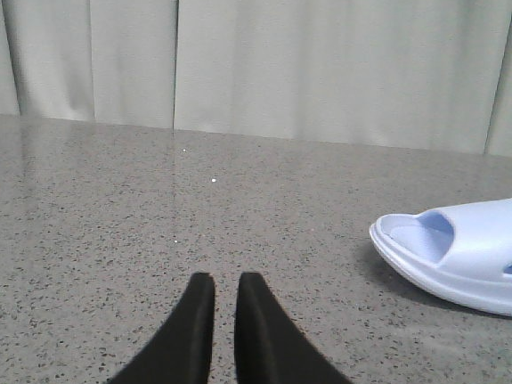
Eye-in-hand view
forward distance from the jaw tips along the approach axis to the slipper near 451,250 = 5.6 in
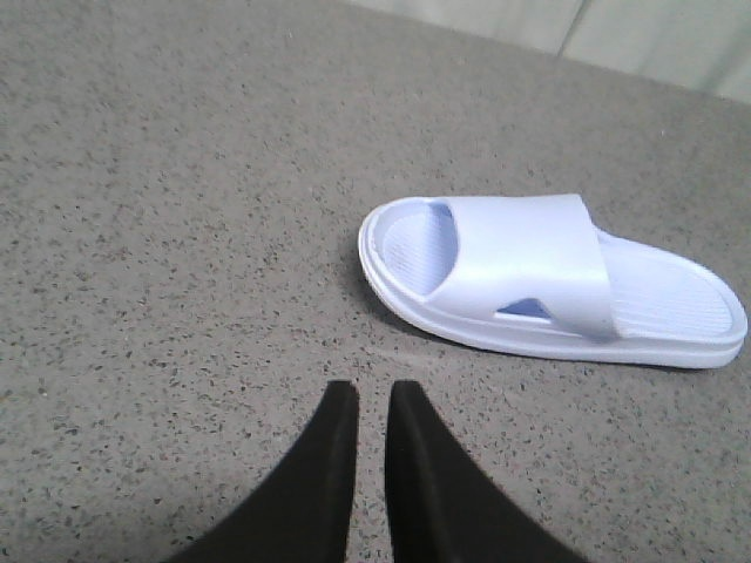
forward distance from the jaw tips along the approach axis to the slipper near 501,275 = 6.8 in
